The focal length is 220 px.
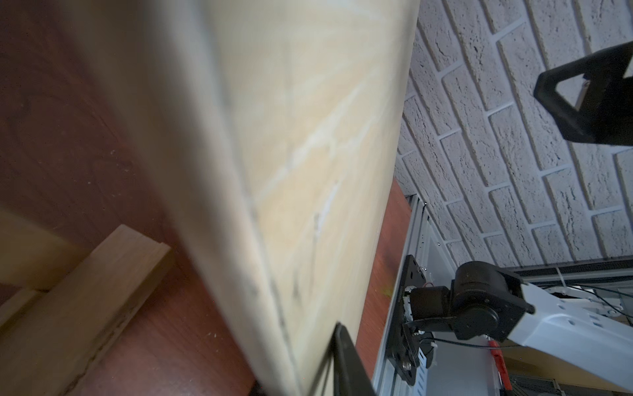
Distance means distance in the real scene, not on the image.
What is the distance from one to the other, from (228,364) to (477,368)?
0.687 metres

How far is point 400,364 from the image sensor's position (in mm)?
309

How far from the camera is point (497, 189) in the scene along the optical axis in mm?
485

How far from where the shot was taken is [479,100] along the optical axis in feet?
1.404

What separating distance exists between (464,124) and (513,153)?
108 millimetres

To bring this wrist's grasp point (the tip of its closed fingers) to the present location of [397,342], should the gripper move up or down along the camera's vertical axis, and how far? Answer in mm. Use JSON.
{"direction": "down", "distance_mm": 133}

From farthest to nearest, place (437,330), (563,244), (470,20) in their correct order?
(563,244) > (470,20) > (437,330)

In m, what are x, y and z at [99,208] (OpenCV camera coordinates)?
(-0.134, 0.002, 0.140)

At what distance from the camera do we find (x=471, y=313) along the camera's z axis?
278 millimetres

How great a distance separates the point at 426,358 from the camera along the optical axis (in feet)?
1.216

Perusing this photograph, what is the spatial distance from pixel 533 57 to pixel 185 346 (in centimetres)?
59.7

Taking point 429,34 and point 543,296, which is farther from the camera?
point 429,34

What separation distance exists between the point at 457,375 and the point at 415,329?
0.241 metres

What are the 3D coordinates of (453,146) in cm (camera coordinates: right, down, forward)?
(31.1, -11.9, 48.5)

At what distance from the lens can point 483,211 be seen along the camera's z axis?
52.0 centimetres

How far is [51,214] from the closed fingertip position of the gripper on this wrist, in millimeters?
156

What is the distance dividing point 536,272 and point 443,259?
0.202 m

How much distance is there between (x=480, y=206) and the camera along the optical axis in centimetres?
51.9

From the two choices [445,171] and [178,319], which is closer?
[178,319]

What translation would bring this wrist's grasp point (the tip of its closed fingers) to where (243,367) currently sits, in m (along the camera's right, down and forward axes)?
(-0.053, 0.068, 0.078)

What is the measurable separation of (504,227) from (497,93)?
0.285 meters

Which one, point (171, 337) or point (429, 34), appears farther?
point (429, 34)

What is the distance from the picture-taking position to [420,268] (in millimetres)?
441

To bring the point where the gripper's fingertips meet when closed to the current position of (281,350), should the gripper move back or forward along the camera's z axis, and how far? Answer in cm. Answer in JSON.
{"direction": "back", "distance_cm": 3.8}

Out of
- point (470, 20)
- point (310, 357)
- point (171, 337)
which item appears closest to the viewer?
point (310, 357)

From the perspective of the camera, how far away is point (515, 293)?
0.918ft

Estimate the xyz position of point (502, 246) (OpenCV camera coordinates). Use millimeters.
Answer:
(468, 96, 541)
